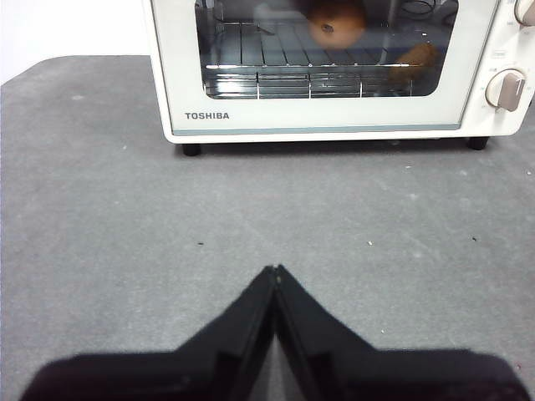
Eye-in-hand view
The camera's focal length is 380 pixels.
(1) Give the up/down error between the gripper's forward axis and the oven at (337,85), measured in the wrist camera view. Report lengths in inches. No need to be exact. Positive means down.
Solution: -2
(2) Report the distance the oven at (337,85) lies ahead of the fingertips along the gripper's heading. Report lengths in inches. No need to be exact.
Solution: 11
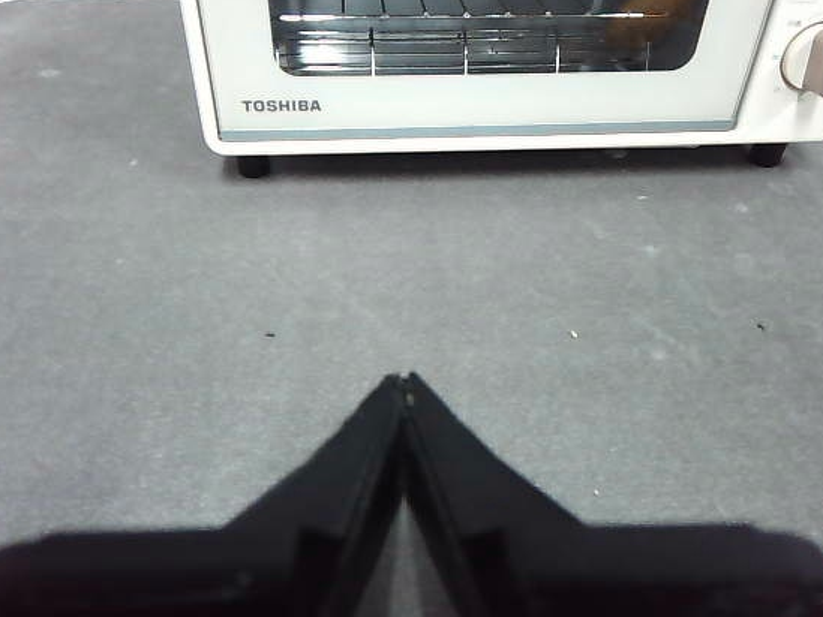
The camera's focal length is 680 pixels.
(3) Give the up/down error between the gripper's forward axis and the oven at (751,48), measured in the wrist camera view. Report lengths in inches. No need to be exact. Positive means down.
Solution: -2
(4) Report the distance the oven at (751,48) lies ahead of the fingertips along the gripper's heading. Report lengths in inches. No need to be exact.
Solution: 11
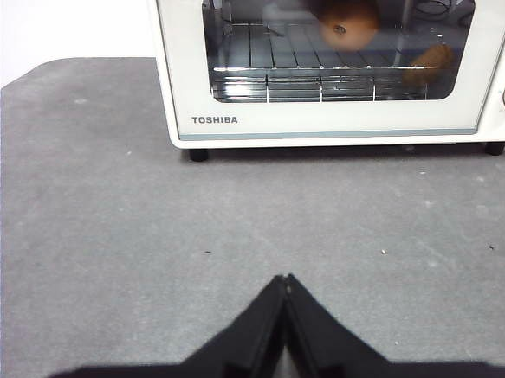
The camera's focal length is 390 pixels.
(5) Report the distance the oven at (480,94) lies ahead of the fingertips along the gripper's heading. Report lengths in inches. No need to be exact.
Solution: 11
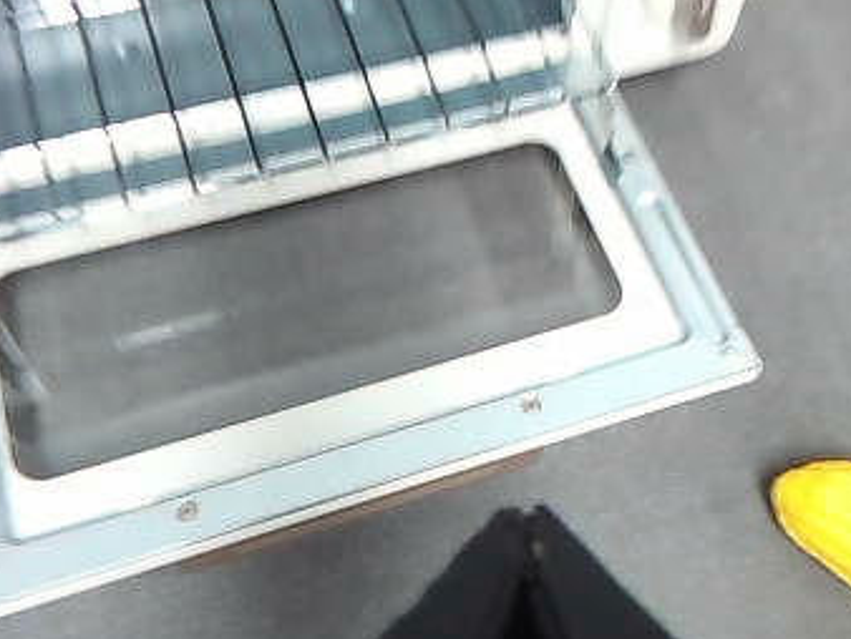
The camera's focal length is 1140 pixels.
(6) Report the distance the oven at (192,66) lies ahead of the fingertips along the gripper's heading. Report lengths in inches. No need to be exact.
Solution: 14
